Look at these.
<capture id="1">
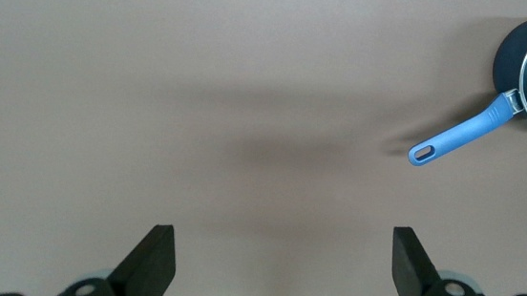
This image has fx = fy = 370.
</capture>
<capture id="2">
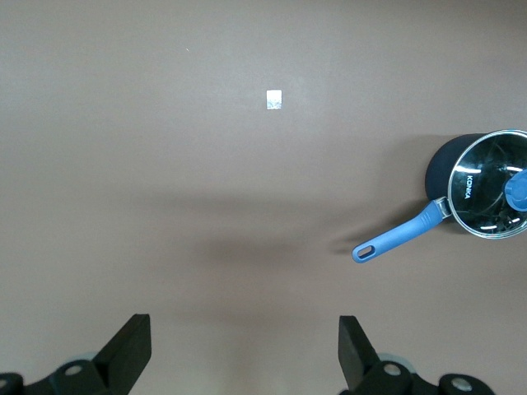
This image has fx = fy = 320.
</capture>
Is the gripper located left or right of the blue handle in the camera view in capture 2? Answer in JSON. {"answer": "left"}
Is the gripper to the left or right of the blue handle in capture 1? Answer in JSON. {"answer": "left"}
